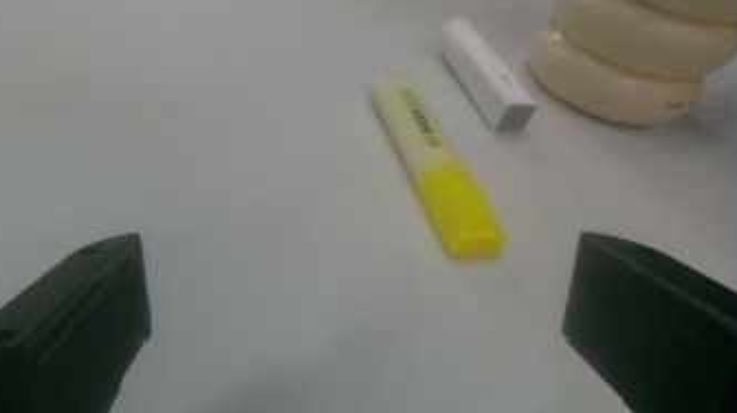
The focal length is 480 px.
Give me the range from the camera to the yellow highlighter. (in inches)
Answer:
7.4 inches
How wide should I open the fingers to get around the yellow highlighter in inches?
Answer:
0.9 inches
